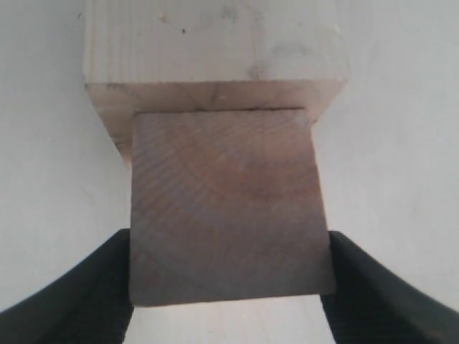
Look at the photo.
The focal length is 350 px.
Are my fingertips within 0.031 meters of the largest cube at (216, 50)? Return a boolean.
false
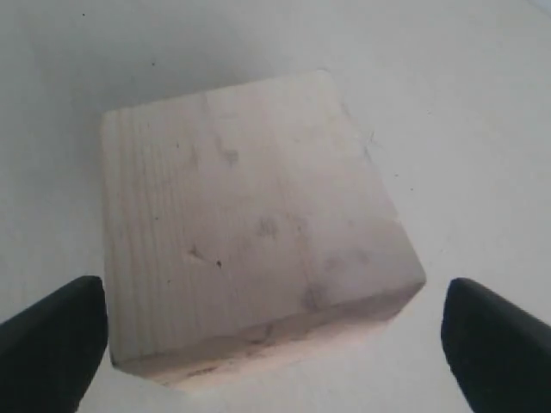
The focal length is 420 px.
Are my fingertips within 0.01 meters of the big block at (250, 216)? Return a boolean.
false
